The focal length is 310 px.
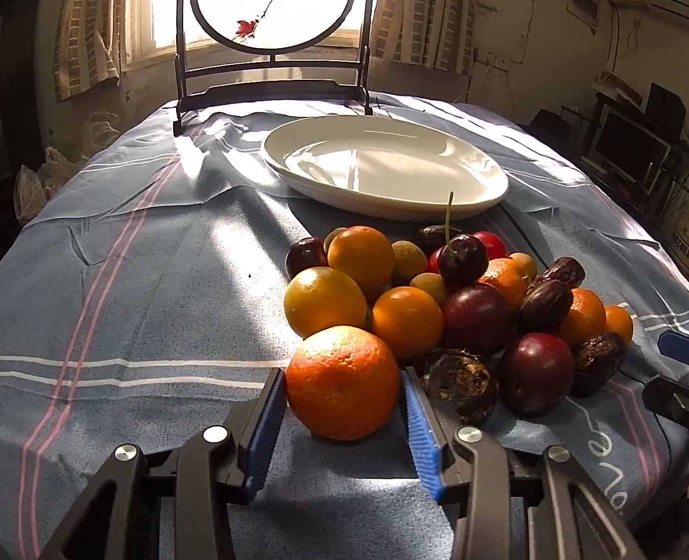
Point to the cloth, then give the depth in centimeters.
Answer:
(119, 322), 15.3 centimeters

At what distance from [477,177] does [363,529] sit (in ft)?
1.129

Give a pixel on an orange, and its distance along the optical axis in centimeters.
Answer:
(342, 383), 10.3 centimeters

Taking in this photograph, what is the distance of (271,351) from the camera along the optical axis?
0.152 metres

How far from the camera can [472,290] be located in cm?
14.9

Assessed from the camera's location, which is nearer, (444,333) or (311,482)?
(311,482)

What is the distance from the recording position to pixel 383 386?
105mm

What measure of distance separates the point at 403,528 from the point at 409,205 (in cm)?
19.0

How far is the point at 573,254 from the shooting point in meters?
0.230

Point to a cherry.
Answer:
(463, 260)

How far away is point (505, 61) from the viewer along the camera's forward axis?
1049 millimetres

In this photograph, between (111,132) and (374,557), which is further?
(111,132)

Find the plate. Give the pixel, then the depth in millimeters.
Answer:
(385,167), 326 millimeters

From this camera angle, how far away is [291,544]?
0.075 m

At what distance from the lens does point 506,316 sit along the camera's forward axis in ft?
0.471

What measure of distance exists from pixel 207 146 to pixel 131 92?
113.9 centimetres

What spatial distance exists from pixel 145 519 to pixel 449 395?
0.121 m

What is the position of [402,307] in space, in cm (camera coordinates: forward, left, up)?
(14.2, -2.7, -1.3)

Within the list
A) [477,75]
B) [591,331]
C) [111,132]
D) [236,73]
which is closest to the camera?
[591,331]

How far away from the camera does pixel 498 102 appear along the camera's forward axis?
117.1 centimetres

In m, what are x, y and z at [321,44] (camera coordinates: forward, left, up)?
(0.971, 0.089, 0.946)
